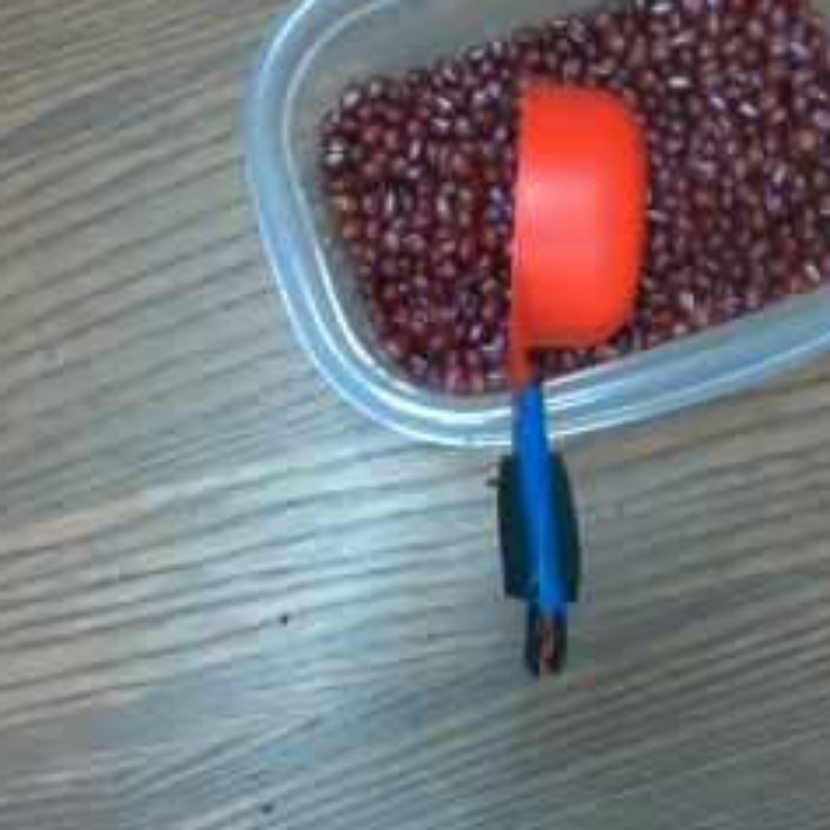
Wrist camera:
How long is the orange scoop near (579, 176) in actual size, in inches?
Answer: 2.3 inches.
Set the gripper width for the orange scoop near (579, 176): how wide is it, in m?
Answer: I'd estimate 0.029 meters.
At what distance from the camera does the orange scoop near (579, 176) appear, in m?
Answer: 0.250 meters, roughly.
